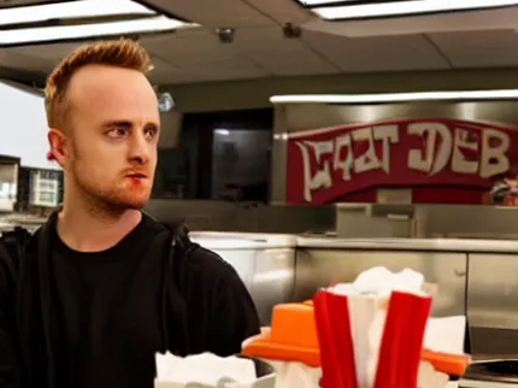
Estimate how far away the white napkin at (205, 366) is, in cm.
84.7
